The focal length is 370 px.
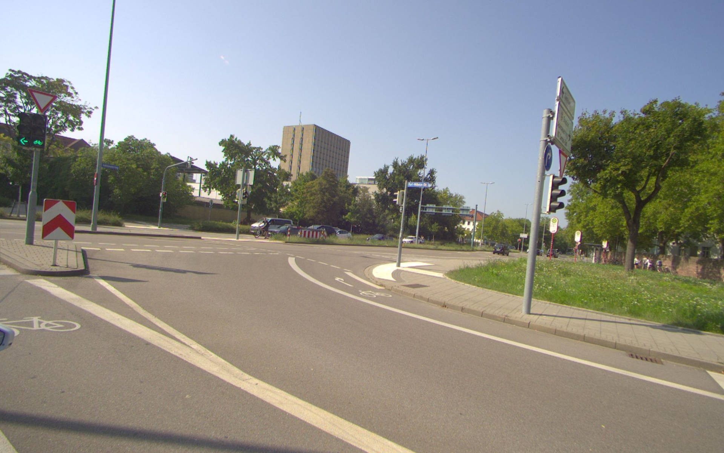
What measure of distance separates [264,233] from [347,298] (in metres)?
25.4

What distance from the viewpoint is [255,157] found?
2106 inches

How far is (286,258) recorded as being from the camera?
14.7m

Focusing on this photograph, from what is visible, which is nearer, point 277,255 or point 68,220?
point 68,220

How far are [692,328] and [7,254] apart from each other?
1534 cm

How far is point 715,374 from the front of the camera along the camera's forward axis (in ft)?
19.5

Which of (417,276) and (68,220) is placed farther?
(417,276)

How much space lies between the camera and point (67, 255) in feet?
28.9

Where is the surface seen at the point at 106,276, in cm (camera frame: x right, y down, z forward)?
(-525, 78, 760)

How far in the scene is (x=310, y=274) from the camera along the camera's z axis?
11596 millimetres

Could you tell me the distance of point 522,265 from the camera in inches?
675

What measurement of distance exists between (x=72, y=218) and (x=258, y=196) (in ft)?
135

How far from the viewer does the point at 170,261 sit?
1060cm

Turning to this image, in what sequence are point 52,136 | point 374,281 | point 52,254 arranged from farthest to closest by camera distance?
point 52,136 → point 374,281 → point 52,254

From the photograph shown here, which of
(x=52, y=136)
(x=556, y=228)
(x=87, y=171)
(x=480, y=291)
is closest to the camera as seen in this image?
(x=480, y=291)

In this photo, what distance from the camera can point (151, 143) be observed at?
40.7 metres

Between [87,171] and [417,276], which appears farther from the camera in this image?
[87,171]

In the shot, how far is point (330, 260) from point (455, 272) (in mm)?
5111

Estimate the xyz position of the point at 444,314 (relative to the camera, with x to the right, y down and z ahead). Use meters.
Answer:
(1.78, 1.65, 8.21)

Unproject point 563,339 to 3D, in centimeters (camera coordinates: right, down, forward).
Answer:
(386, 191, 721)

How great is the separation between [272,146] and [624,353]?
50.8m

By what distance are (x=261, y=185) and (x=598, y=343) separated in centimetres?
4402

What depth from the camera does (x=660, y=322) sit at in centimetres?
898
